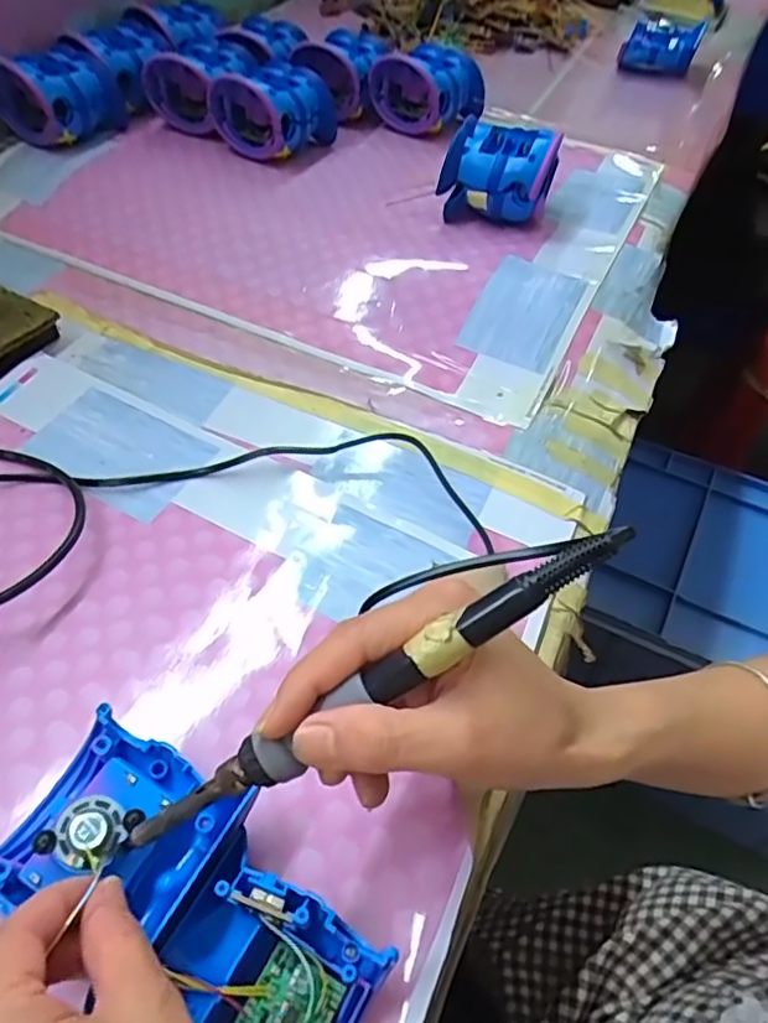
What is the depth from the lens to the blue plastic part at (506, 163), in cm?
57.6
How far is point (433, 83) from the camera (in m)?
0.646
